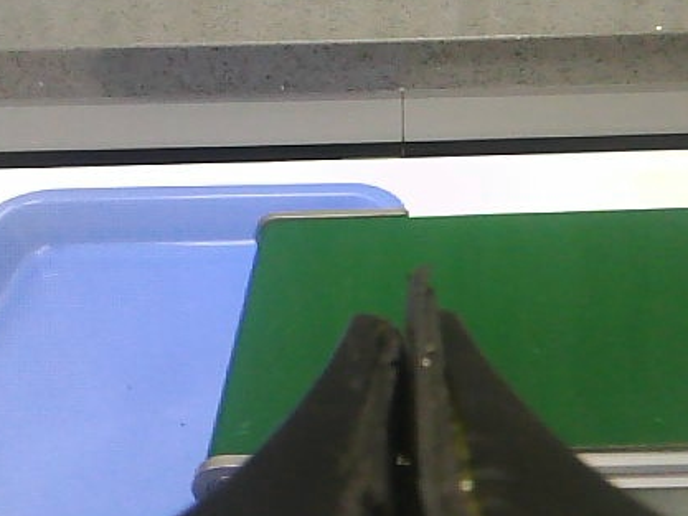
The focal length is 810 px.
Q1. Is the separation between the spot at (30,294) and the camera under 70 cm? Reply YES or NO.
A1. YES

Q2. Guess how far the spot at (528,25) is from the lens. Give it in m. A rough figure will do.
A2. 0.54

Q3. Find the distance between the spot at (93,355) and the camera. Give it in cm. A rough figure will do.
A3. 45

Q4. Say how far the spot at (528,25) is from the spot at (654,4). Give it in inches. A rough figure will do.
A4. 4

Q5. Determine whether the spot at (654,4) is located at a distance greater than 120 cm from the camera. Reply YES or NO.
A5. NO

